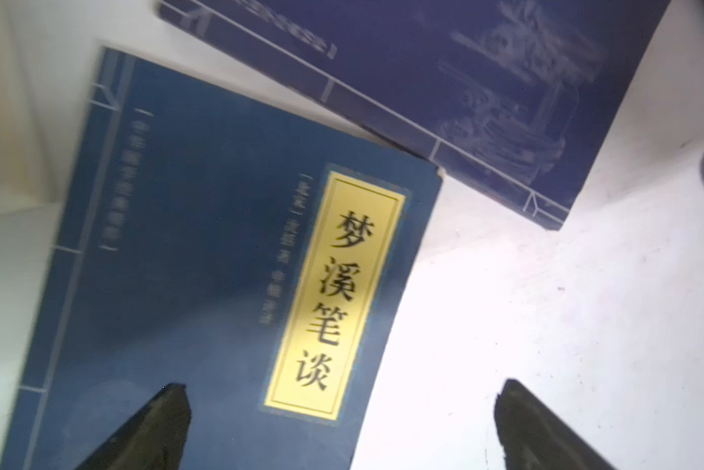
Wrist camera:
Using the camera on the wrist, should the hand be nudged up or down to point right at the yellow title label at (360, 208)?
up
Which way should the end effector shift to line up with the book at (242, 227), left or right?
left
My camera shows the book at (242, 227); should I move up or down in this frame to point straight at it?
up
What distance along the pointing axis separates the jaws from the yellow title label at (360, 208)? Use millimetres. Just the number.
59
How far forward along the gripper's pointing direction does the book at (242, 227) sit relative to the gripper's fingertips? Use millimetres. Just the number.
52
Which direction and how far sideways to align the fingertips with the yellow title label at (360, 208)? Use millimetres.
6 right
